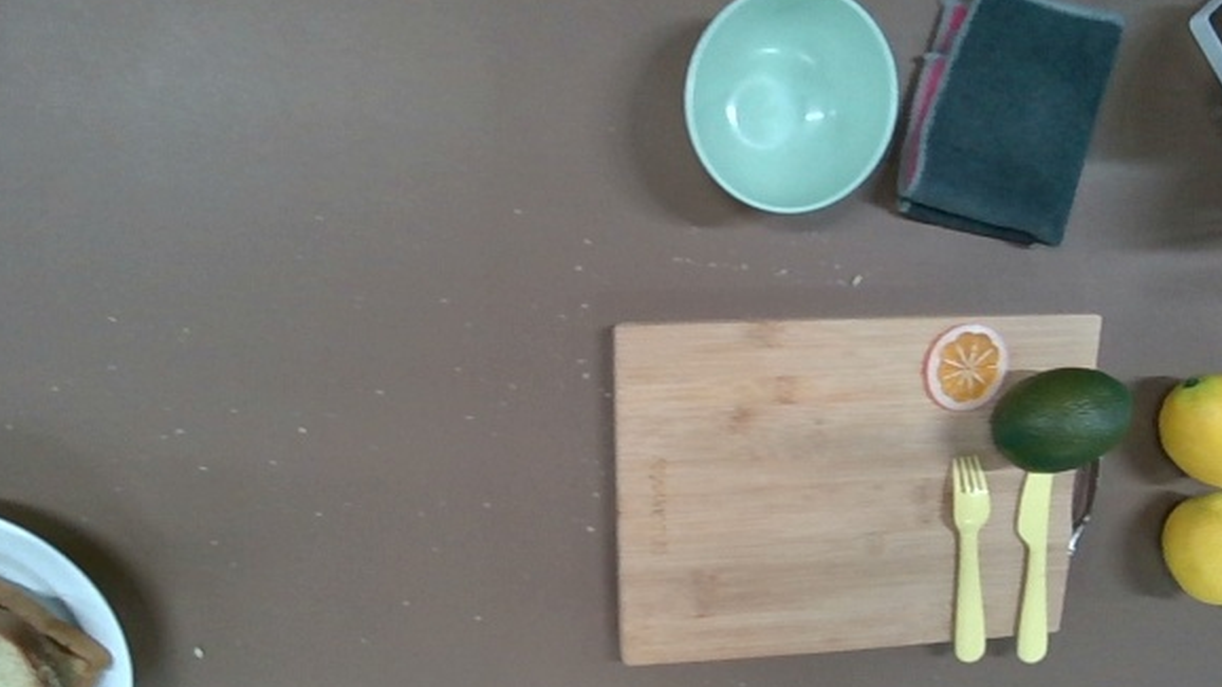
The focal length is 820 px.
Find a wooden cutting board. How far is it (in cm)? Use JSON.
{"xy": [785, 444], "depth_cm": 54.1}
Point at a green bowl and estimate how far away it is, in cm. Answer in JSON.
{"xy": [789, 89], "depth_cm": 48.4}
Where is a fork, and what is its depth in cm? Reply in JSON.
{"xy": [967, 474], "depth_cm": 55.4}
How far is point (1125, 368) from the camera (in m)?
0.569
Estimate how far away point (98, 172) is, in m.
0.467
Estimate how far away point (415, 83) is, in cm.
47.3
